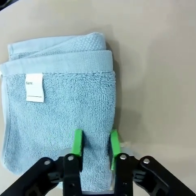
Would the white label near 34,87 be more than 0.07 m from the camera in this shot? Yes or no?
Yes
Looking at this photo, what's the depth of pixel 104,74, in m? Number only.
0.127
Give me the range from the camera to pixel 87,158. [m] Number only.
0.146
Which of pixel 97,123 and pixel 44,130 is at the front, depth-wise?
pixel 97,123
